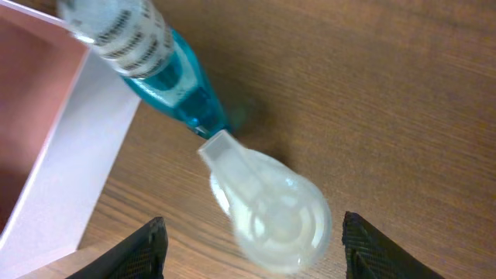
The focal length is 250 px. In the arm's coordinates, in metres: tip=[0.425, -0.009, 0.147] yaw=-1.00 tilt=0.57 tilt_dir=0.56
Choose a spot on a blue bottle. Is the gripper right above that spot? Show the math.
Blue bottle: pixel (121, 26)
Going straight down, the gripper lands at: (245, 231)
Error right in the picture: about -0.045 m
Error up in the picture: about 0.073 m
Picture right, in the arm's axes = (cos(yaw), sin(yaw)) = (cos(-1.00), sin(-1.00)) = (0.540, -0.841)
Picture up, in the arm's axes = (-sin(yaw), cos(yaw)) = (0.841, 0.540)
Move = error right * picture right + error up * picture up = -0.045 * (0.540, -0.841) + 0.073 * (0.841, 0.540) = (0.037, 0.077) m
New position = tip + move = (0.425, -0.009) + (0.037, 0.077) = (0.462, 0.068) m
Distance to move = sqrt(0.037^2 + 0.077^2) = 0.085 m
Lined up (within 0.02 m)? 0.085 >= 0.02, so no
